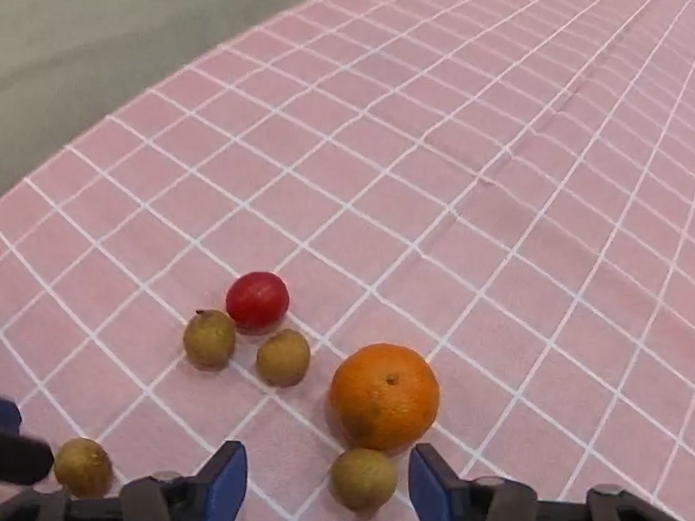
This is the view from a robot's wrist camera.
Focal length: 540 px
Operator: Sweeping a ruler's edge bottom-to-top across the picture, which object does it meet first, the orange at (x=383, y=392) or the red cherry tomato at (x=259, y=298)?
Robot: the orange
Operator: If you're looking at the orange at (x=383, y=392) in the image and want to look at the red cherry tomato at (x=259, y=298) next, which way do you shift your gaze, left or right?
Robot: left
Operator: To drag the small yellow-brown fruit at (x=211, y=333) away from the centre of the photo, which way should it be pulled, right or left?
Robot: left
Operator: Measured horizontally, which is nearer the right border of the photo: the small yellow-brown fruit at (x=211, y=333) or the orange at (x=383, y=392)?
Robot: the orange
